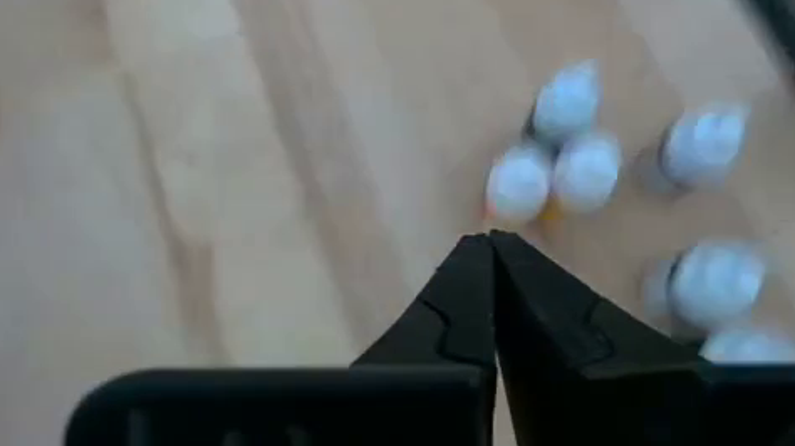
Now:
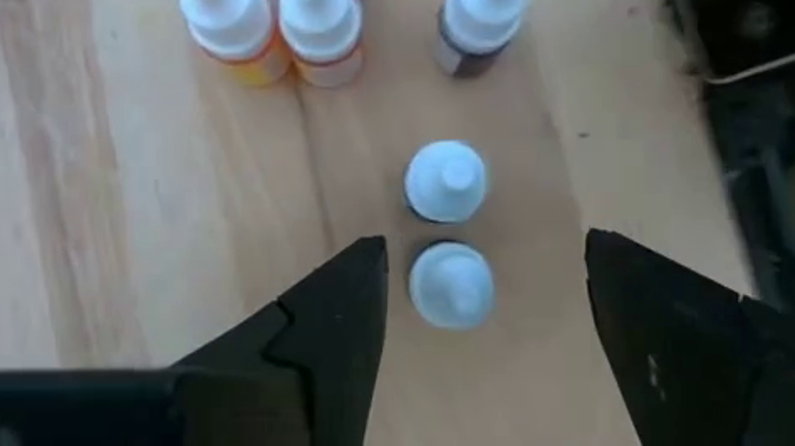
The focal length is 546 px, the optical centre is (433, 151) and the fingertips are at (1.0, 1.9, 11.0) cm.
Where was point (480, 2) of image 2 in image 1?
[712, 148]
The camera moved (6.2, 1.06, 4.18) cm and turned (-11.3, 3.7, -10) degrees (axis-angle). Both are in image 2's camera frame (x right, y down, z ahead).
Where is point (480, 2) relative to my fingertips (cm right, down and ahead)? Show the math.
In image 1: (712, 148)
Lens distortion: small
Corrected for the turn = (712, 148) rotated by (11.3, -3.7, 10) degrees = (678, 86)
Parallax in x = 678 - 480 = 198 px
Pixels from centre = 678 - 433 = 245 px
Depth = (focal length × move right - pixels from centre × move ahead) / parallax = (546 × 6.2 - 245 × 4.18) / 198 = (3385.2 - 1024.1) / 198 = 2361.1 / 198 = 11.9 cm
Right of the camera = (x - centre x) × depth / focal length = (480 - 433) × 11.9 / 546 = 1.0 cm
Down from the camera = (y - centre y) × depth / focal length = (2 - 151) × 11.9 / 546 = -3.2 cm
From the fingertips = (right, down, depth) - fingertips = (1.0, -3.2, 11.9) - (1.0, 1.9, 11.0) = (0.0, -5.1, 0.9) cm
If I closed now, would that point be between the fingertips? no
